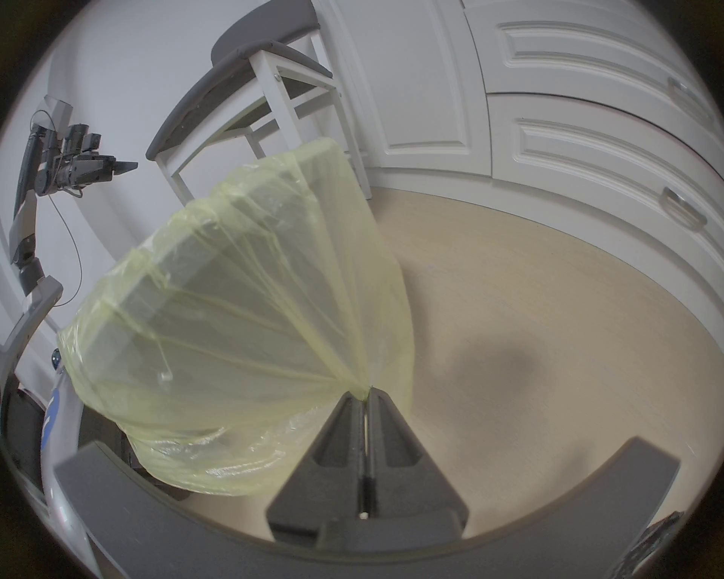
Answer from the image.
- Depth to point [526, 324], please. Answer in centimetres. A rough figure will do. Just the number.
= 22
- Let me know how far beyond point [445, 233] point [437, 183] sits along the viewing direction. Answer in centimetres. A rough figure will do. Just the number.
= 10
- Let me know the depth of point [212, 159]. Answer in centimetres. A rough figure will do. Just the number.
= 71
